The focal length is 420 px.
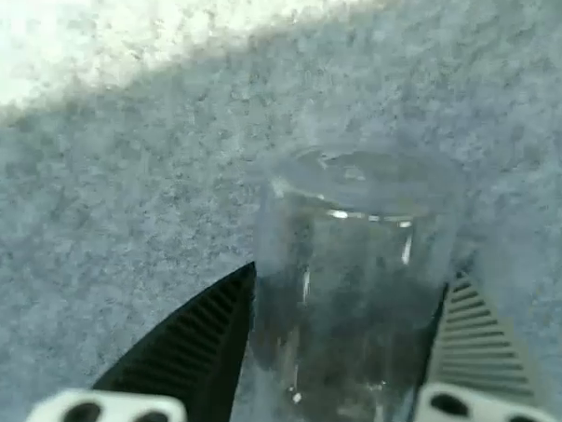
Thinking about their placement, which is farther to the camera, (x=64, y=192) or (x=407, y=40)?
(x=64, y=192)

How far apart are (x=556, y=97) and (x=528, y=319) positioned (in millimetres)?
62

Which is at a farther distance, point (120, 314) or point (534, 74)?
point (120, 314)

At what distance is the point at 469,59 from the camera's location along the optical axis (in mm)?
93

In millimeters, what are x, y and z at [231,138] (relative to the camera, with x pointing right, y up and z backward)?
(-12, 18, -104)

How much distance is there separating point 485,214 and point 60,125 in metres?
0.110

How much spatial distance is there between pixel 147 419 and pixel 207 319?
0.033 m

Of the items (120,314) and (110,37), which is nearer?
(110,37)

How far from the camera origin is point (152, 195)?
0.367 feet

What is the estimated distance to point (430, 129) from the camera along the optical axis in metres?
0.099

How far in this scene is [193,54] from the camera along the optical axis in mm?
97

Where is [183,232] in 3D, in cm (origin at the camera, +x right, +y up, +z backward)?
(-2.7, -0.6, -11.6)

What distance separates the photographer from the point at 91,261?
122 millimetres

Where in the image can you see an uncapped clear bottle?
(349, 223)

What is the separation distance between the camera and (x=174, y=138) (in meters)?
0.105

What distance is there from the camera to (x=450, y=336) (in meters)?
0.093

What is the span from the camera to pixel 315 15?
0.301ft
